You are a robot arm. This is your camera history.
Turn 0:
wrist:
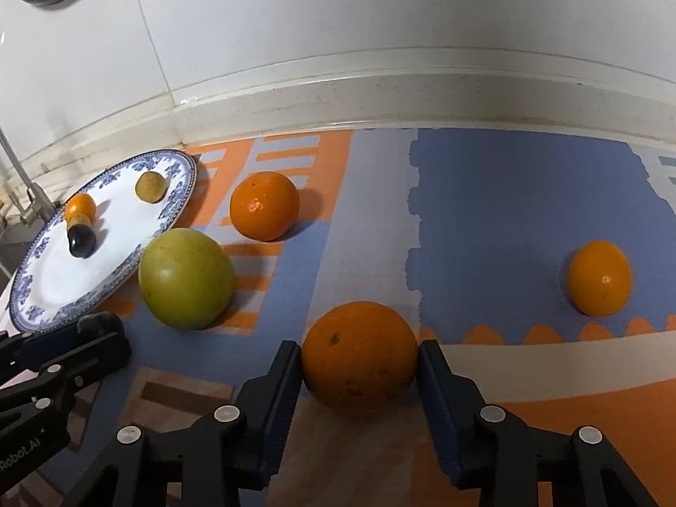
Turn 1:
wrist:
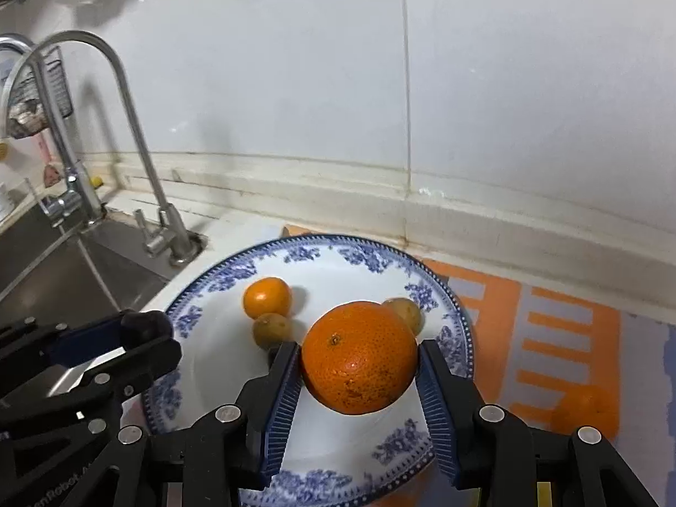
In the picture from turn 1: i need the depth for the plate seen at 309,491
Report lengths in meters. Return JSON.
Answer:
{"estimate_m": 0.134}
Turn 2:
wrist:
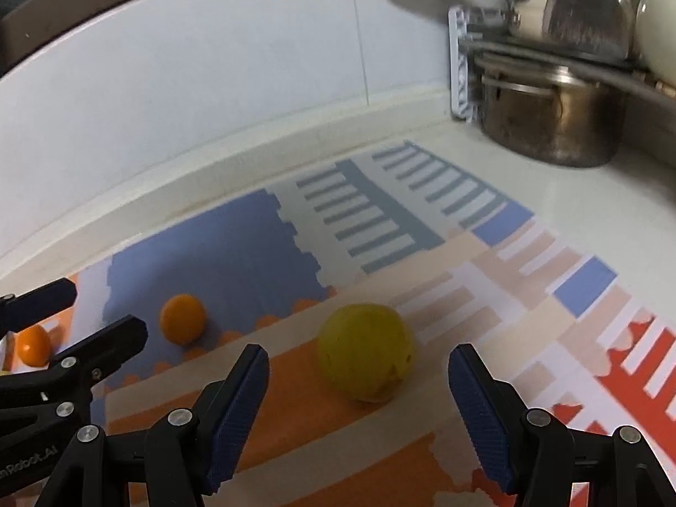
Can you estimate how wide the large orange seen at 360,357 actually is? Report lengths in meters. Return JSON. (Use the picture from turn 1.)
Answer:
{"estimate_m": 0.038}
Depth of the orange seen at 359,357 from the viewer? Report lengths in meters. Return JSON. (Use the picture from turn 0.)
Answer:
{"estimate_m": 0.100}
